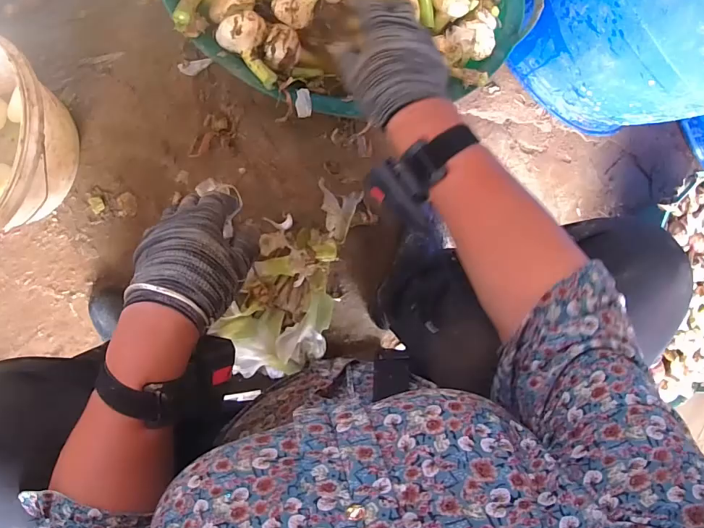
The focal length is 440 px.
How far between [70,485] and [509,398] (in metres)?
0.336

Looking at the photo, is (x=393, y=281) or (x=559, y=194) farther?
(x=559, y=194)

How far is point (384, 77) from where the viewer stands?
0.352m

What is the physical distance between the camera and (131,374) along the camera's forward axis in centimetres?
26.5

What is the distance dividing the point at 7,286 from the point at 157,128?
374 mm

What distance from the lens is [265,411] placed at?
0.381 metres

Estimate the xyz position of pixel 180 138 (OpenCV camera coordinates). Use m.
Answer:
(-0.258, -0.190, 0.618)

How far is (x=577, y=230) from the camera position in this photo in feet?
1.350

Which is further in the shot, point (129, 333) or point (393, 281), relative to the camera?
point (393, 281)

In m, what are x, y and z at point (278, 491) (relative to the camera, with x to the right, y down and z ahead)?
(-0.037, 0.131, 0.227)

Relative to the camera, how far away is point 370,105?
359 mm

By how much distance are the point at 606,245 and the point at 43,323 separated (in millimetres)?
794

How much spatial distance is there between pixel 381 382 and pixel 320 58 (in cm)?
36.9

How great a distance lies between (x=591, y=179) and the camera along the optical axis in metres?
0.869

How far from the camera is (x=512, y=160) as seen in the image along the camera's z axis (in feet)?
2.591

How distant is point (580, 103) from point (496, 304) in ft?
1.866

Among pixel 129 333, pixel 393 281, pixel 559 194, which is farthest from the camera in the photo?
pixel 559 194

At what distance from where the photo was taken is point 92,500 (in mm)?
239

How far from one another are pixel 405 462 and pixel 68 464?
235 mm

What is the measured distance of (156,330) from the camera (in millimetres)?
274

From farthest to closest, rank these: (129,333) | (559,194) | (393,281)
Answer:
(559,194)
(393,281)
(129,333)

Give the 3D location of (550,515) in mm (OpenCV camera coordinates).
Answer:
(109, 133, 190)
